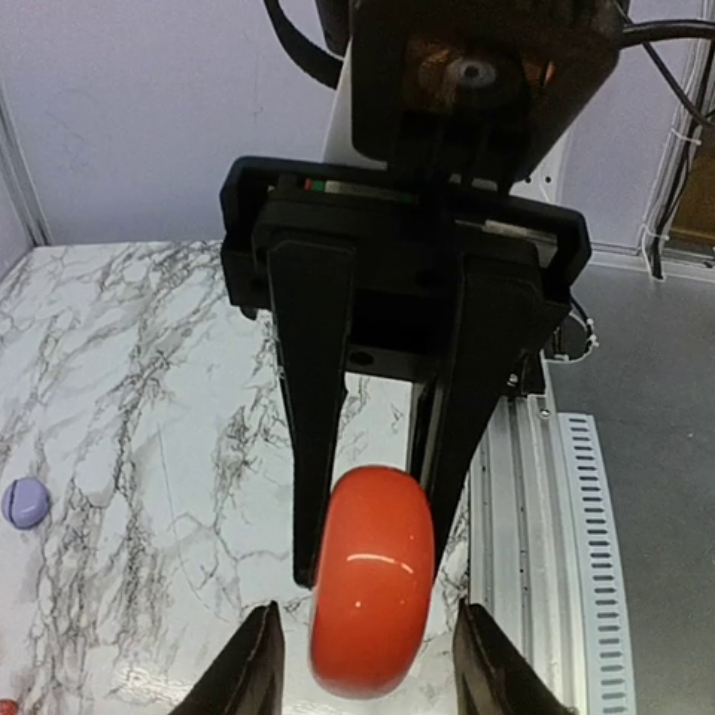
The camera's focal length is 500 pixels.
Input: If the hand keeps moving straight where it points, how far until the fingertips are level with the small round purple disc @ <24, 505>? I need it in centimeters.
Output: 22.1
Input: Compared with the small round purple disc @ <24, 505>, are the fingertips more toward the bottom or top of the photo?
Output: bottom
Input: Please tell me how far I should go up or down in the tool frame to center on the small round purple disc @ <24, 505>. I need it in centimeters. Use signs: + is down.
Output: 17.9
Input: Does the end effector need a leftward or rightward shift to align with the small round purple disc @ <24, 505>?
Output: left
